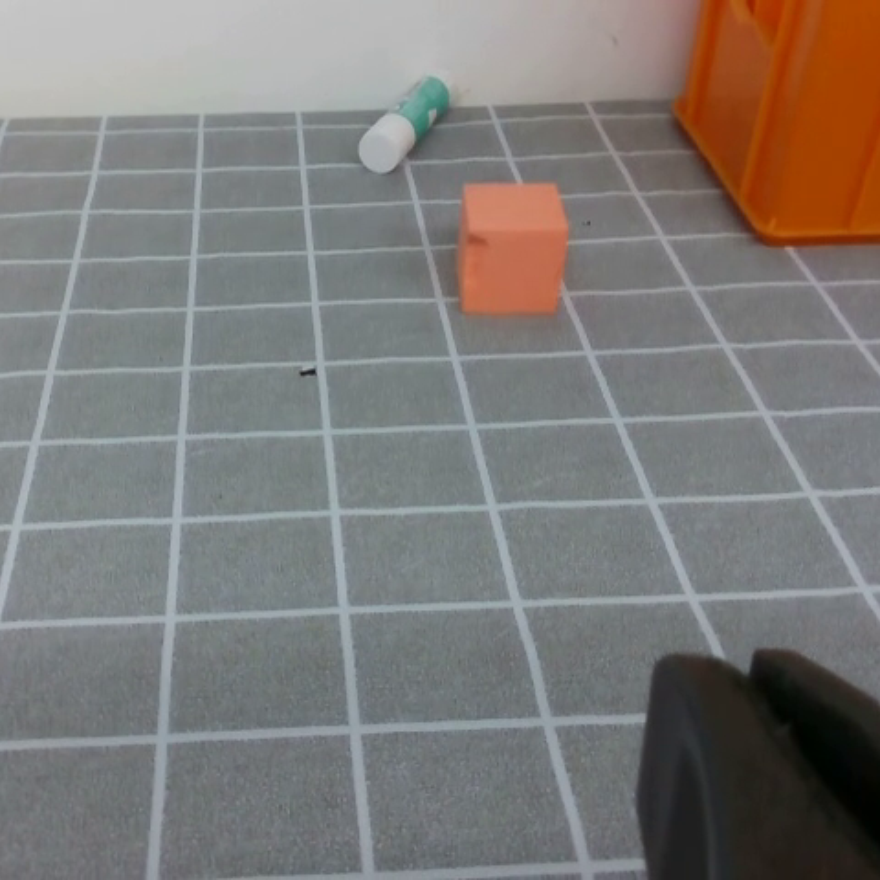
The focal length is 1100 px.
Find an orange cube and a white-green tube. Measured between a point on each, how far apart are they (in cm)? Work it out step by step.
Orange cube: at (514, 228), depth ≈ 41.2 cm
White-green tube: at (400, 129), depth ≈ 53.2 cm
Offset across the image ≈ 7.8 cm
Depth offset = 53.2 - 41.2 = 12.0 cm
Straight-line distance = sqrt(offset across the image^2 + depth offset^2) = sqrt(7.8^2 + 12.0^2) = 14.3 cm
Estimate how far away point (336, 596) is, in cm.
32.1
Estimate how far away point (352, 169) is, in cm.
53.6
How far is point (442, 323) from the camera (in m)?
0.43
